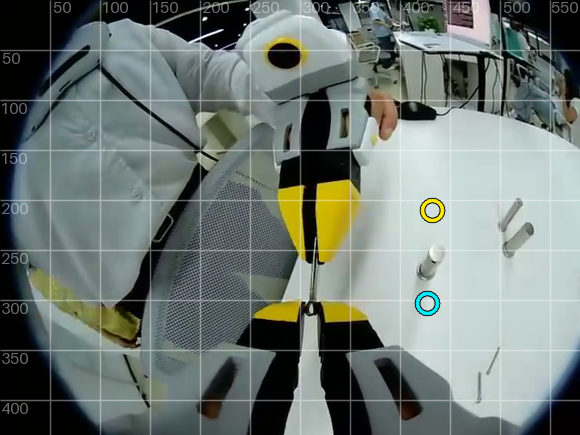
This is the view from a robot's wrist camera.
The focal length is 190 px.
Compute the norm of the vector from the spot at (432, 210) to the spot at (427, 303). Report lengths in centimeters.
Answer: 13.7 cm
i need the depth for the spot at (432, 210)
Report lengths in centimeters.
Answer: 23.6 cm
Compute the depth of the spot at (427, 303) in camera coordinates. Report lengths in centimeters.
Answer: 17.6 cm
